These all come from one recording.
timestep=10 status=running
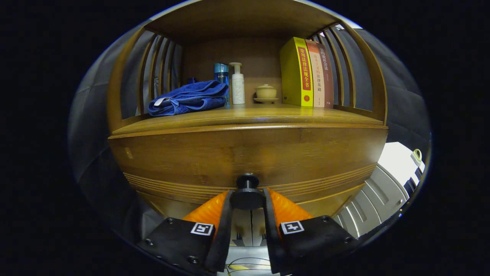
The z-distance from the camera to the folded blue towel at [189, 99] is 211 mm.
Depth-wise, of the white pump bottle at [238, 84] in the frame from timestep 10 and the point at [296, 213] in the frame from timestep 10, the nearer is the point at [296, 213] in the frame from timestep 10.
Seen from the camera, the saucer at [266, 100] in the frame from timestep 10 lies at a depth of 413 mm.
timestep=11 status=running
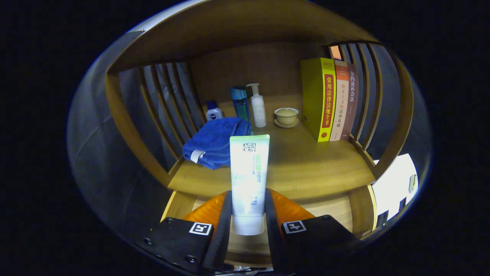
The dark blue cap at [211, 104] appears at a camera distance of 441 mm.
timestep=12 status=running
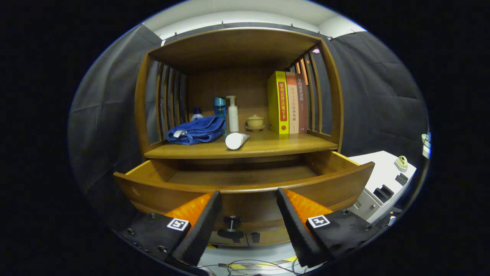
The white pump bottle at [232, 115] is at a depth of 550 mm.
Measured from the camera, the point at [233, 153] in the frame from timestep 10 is 133 mm away.
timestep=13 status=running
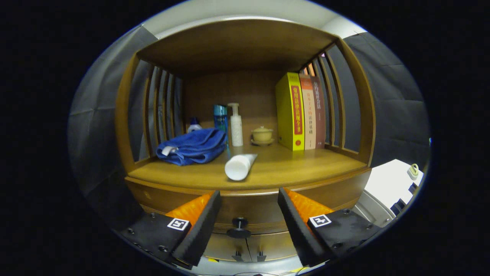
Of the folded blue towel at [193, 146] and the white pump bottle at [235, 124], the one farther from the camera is the white pump bottle.
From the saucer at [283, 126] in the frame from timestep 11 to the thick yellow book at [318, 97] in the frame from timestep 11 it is 178 mm.
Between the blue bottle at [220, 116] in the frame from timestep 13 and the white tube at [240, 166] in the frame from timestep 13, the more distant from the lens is the blue bottle.
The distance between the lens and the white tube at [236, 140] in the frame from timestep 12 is 274 mm.
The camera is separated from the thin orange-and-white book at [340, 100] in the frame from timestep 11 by 227 mm.
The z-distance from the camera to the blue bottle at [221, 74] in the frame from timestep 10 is 393 mm.
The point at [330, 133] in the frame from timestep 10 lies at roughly 127 mm from the camera.
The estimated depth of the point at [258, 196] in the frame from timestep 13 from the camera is 151 mm.
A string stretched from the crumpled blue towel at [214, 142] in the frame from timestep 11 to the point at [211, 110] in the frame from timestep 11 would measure 197 mm.
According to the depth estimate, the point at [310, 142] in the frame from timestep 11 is 324 mm from the camera.
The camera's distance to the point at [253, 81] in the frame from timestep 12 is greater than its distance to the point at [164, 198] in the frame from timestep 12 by 402 mm.
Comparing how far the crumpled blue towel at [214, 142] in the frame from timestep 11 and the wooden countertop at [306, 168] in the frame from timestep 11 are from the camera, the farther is the crumpled blue towel.
